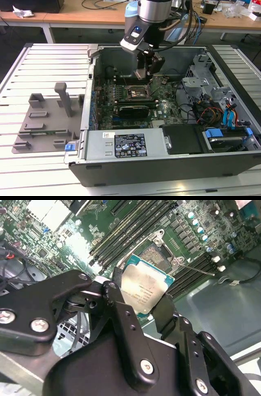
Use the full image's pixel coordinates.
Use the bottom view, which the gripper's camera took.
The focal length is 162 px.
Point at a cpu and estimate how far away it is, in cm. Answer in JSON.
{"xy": [144, 292], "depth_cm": 14.6}
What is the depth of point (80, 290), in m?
0.098
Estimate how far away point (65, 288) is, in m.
0.086
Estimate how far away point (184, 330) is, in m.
0.107
